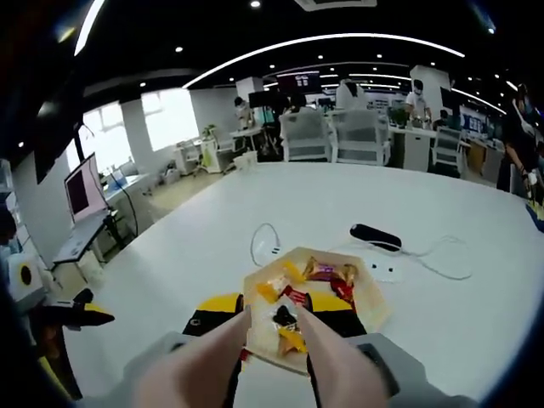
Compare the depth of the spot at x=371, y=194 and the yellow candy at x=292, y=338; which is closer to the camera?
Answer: the yellow candy at x=292, y=338
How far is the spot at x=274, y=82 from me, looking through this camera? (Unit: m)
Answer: approx. 5.177 m
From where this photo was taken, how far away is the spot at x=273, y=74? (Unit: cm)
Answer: approx. 478.2 cm
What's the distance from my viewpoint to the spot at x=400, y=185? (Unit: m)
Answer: approx. 0.518 m
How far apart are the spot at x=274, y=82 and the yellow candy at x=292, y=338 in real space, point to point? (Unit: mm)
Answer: approx. 6850 mm
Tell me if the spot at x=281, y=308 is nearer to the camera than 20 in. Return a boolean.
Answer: true
